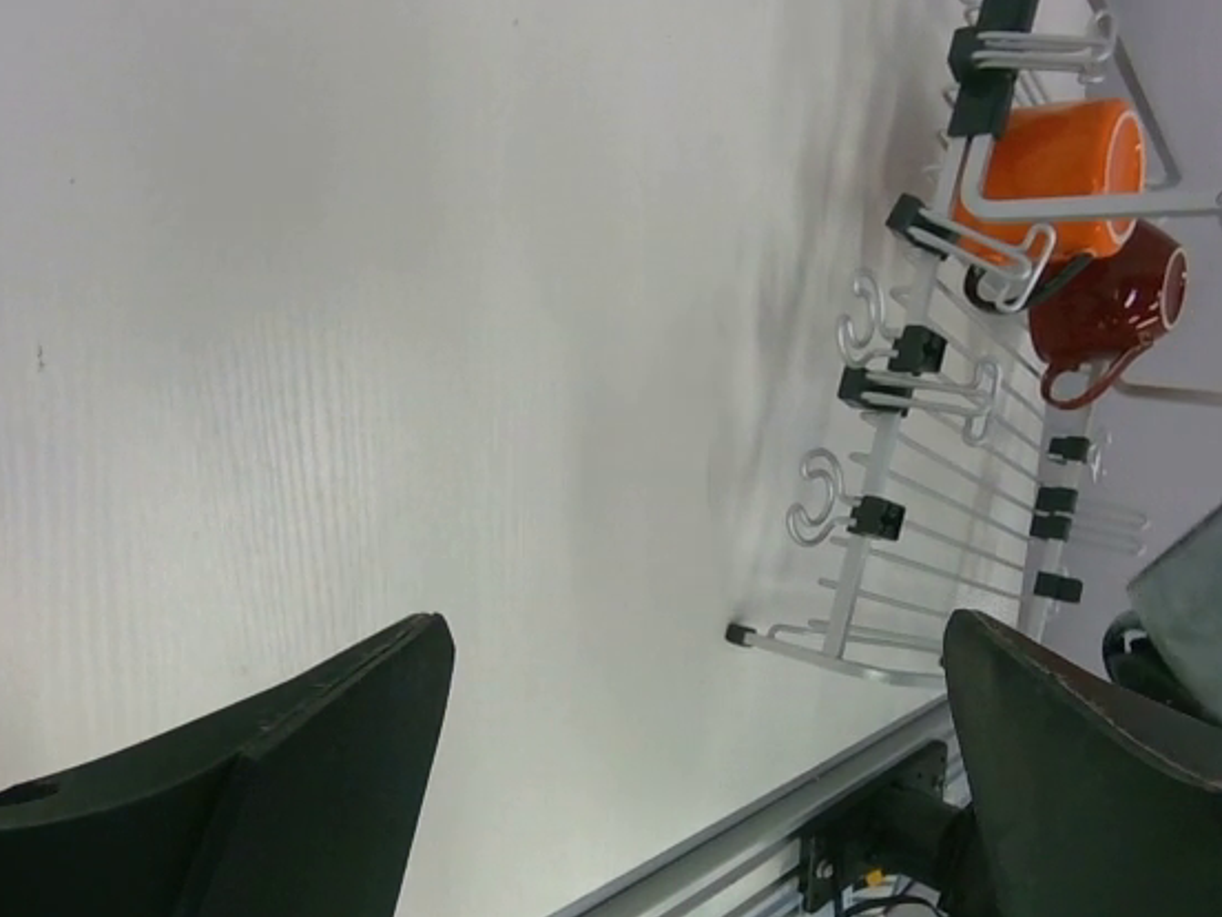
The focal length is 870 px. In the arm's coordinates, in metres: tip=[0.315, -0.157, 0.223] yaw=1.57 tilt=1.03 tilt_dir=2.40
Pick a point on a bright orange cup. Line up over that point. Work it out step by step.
Bright orange cup: pixel (1068, 147)
Where the gripper would land: (241, 507)
Gap right in the image ≈ 0.390 m
Gap up in the image ≈ 0.159 m
Image right, in the arm's axes = (cos(yaw), sin(yaw)) = (cos(1.57), sin(1.57)) = (0.001, 1.000)
Image up, in the arm's axes = (-sin(yaw), cos(yaw)) = (-1.000, 0.001)
Move = gap right · image right + gap up · image up = 0.390 · (0.001, 1.000) + 0.159 · (-1.000, 0.001) = (-0.159, 0.390) m
Target = tip + move = (0.315, -0.157) + (-0.159, 0.390) = (0.156, 0.233) m
Length of the move = √((-0.159)² + 0.390²) = 0.421 m
Lined up already (within 0.02 m)? 0.421 ≥ 0.02, so no
